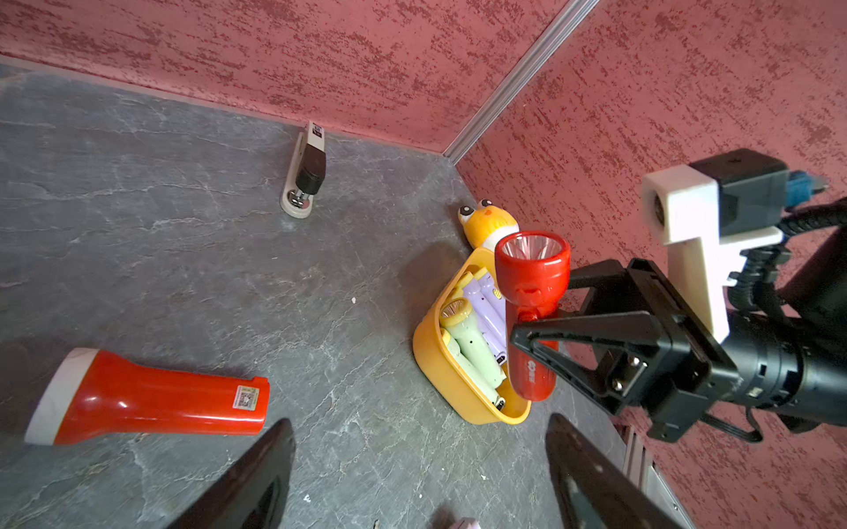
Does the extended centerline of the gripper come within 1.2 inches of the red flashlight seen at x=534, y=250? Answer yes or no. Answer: No
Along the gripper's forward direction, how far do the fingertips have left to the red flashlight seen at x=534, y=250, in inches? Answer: Approximately 4.7 inches.
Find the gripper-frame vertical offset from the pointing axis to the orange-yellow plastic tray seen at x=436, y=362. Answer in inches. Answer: You'd move 6.2 inches down.
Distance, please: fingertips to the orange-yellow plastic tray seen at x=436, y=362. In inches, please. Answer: That's about 9.8 inches.
